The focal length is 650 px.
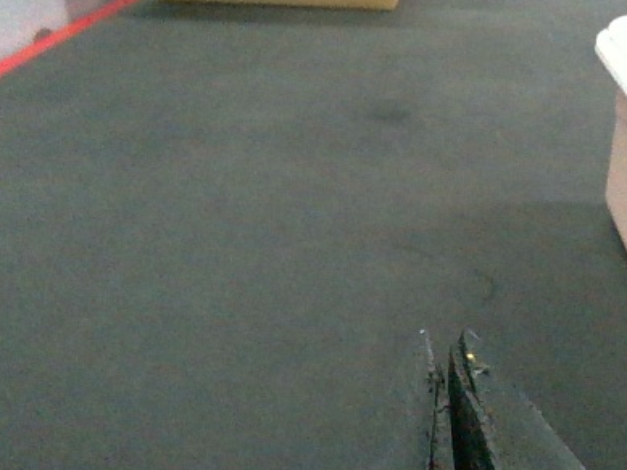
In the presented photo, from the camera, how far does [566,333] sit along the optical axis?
416mm

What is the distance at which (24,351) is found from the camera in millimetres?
438

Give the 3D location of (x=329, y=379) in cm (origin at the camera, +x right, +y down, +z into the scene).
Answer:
(1.0, 8.8, 40.0)

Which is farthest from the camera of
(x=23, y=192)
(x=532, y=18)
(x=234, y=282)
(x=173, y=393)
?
(x=532, y=18)

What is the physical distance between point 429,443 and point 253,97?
2.507 feet

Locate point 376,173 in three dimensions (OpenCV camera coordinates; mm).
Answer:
(61, -60, 625)

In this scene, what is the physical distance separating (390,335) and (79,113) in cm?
52.4

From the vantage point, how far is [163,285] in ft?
1.601

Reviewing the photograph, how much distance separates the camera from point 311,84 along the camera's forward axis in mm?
844

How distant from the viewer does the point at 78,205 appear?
598 mm

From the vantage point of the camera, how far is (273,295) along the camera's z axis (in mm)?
471

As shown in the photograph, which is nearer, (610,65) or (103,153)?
(610,65)

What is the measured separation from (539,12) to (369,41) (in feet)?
1.192

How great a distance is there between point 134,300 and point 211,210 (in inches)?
5.00

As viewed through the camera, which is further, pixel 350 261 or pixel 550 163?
pixel 550 163

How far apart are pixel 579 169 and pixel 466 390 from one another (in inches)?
23.12

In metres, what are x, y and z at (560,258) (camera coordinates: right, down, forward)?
(0.190, 0.018, 0.486)

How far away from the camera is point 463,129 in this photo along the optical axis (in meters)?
0.706

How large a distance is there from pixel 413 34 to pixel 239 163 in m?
0.500

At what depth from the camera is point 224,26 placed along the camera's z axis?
1078 mm

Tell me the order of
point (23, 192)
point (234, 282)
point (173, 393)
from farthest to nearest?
point (23, 192) → point (234, 282) → point (173, 393)

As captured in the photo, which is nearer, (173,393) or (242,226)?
(173,393)

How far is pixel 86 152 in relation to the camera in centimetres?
69.2
